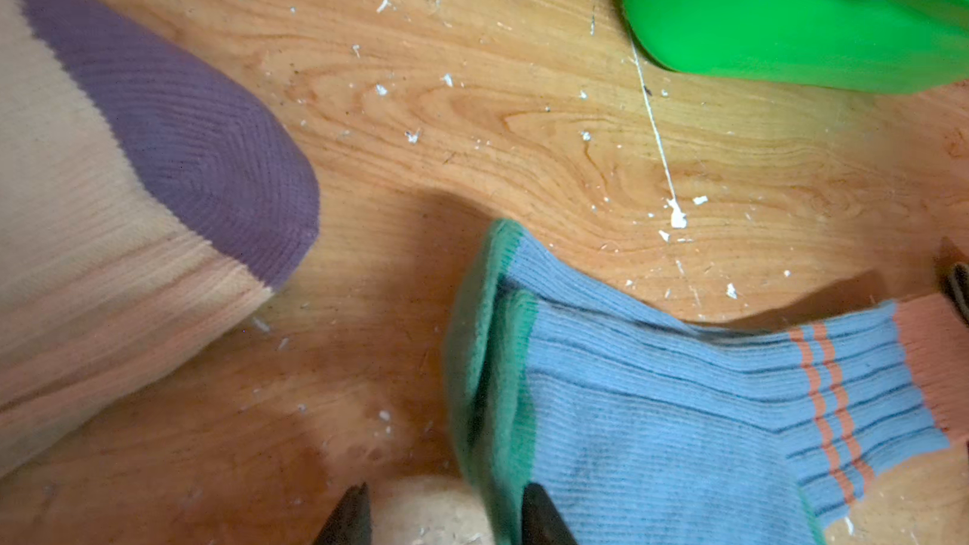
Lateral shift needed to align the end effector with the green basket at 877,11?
Right: 0.159 m.

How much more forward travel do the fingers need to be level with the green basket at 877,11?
0.109 m.

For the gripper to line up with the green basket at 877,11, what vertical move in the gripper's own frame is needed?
Up: 0.103 m.

